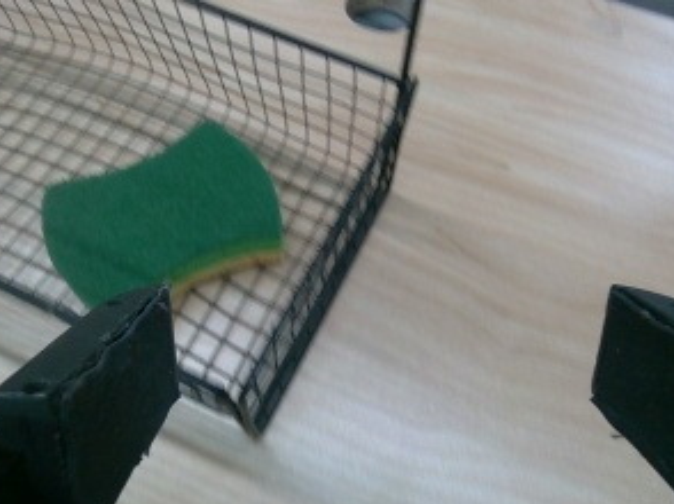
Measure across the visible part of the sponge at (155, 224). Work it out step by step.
Physical size ≈ 10.0 cm
Opposite edges: (57, 267), (270, 176)
Size in pixels = sqrt((270 - 57)^2 + (267 - 176)^2) = 232 px
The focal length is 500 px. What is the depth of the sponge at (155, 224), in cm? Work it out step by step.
Depth = focal length * physical size / size in pixels = 500 * 10.0 / 232 = 21.6 cm
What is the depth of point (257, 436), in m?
0.206
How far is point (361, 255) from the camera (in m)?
0.248
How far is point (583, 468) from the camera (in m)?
0.206
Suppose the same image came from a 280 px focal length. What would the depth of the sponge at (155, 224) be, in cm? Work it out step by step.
Depth = focal length * physical size / size in pixels = 280 * 10.0 / 232 = 12.1 cm
